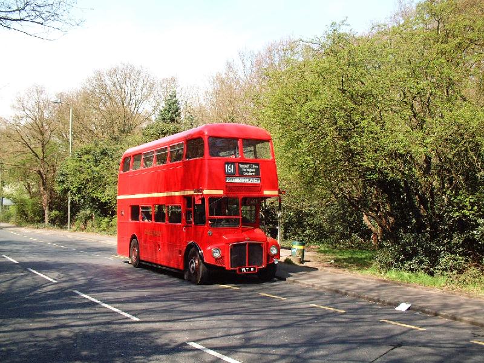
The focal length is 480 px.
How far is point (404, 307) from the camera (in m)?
10.04
